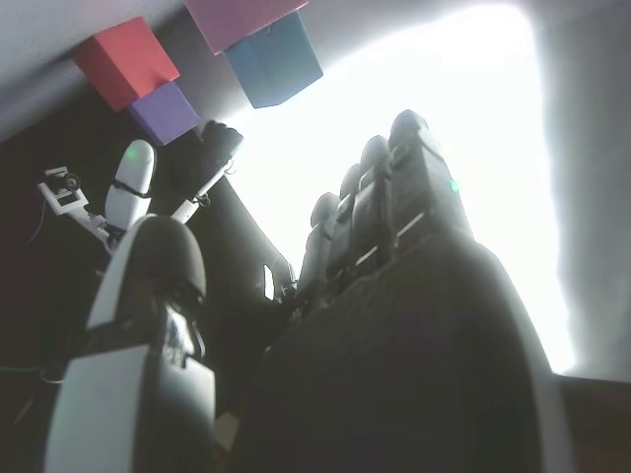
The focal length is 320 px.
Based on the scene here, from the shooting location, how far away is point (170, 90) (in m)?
0.37

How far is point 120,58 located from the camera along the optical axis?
1.093ft

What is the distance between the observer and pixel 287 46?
0.26 metres

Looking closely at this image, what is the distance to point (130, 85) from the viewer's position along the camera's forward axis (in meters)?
0.34
